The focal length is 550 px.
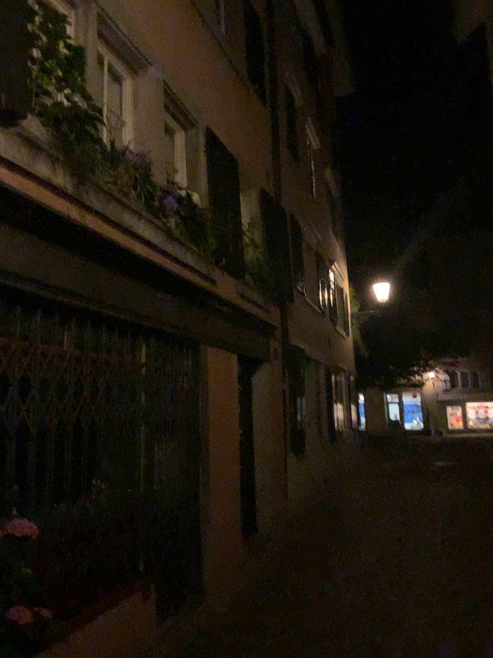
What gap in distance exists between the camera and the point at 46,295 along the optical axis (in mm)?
2961

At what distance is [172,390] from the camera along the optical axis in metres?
4.52

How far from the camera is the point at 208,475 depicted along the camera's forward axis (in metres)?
4.89

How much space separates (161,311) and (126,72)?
79.5 inches

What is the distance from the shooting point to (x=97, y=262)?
11.3 feet

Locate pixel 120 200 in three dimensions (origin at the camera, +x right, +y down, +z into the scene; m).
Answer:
(-0.86, -0.83, 3.76)

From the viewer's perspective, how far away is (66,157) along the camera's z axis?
319 cm

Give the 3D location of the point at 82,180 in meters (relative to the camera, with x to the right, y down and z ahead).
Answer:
(-0.99, -0.86, 3.32)

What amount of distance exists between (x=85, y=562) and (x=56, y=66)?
9.50ft

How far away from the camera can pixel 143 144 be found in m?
4.59

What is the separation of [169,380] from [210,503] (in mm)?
1240

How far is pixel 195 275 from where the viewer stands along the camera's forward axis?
180 inches

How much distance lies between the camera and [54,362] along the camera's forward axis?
3.07 m

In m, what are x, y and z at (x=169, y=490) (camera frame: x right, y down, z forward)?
(-0.60, 1.33, 4.30)

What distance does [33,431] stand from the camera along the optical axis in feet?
9.47
